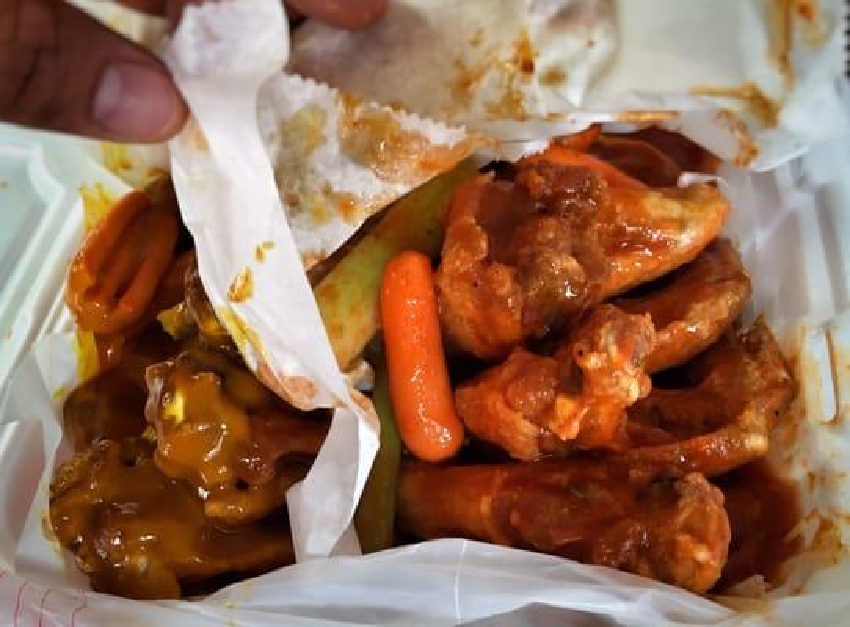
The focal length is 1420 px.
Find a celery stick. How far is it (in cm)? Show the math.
Pixel: (372, 257)
Edges: (328, 334), (463, 162)
Size in the image = √((463 − 328)² + (334 − 162)²) = 219 px
Real size ≈ 5.8 cm
Depth = focal length × real size / size in the image = 1420 × 5.8 / 219 = 37.6 cm
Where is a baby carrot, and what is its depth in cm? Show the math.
Pixel: (417, 359)
Edges: (402, 253), (433, 461)
Size in the image = √((433 − 402)² + (461 − 253)²) = 210 px
Real size ≈ 5.5 cm
Depth = focal length × real size / size in the image = 1420 × 5.5 / 210 = 37.2 cm
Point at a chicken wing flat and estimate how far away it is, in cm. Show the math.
Pixel: (577, 516)
Edges: (399, 491), (728, 535)
Size in the image = √((728 − 399)² + (535 − 491)²) = 332 px
Real size ≈ 8.2 cm
Depth = focal length × real size / size in the image = 1420 × 8.2 / 332 = 35.1 cm
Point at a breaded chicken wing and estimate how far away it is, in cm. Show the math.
Pixel: (559, 251)
Edges: (439, 286), (725, 201)
Size in the image = √((725 − 439)² + (286 − 201)²) = 298 px
Real size ≈ 7.8 cm
Depth = focal length × real size / size in the image = 1420 × 7.8 / 298 = 37.2 cm
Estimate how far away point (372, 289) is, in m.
0.374
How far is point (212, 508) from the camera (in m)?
0.367
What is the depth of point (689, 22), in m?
0.323
